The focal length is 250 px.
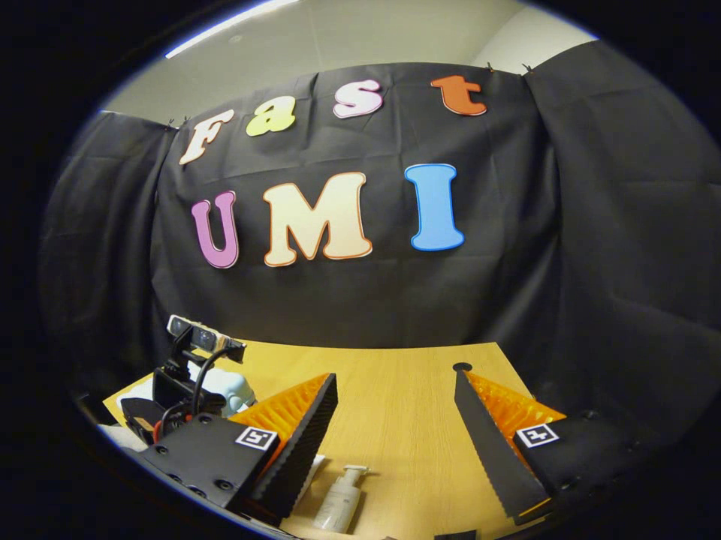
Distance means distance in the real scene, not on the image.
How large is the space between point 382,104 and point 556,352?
1221 mm

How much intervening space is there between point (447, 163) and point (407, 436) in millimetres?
816

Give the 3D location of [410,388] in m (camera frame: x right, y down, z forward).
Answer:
(0.111, 0.324, 0.499)

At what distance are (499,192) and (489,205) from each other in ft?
0.200

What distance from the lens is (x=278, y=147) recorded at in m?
0.725

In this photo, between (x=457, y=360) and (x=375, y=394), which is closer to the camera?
(x=375, y=394)

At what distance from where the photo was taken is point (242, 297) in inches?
32.17

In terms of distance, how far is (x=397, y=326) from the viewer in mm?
739

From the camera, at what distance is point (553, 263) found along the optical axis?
1.969ft

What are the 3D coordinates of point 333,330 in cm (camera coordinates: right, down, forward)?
(-9.6, 22.9, 78.2)

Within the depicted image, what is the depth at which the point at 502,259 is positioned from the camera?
2.079 feet

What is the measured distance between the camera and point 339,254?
73.6 cm

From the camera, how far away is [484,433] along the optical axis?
0.074m

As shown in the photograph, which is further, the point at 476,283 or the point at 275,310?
the point at 275,310

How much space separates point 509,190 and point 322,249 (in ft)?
2.056

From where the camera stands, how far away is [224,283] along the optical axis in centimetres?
82.1

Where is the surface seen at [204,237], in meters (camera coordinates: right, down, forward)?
(-0.628, -0.149, 0.797)

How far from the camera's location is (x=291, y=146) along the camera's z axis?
0.720m

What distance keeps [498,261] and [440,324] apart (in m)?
0.291

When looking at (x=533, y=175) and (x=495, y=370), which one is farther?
(x=533, y=175)

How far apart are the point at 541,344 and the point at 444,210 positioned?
0.652 metres
